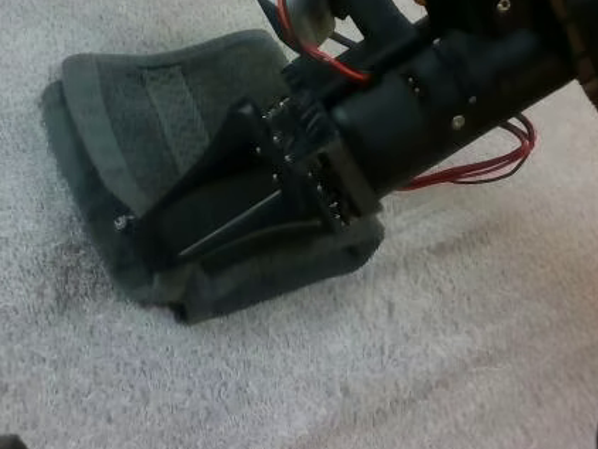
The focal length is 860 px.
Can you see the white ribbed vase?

no

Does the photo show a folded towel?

yes

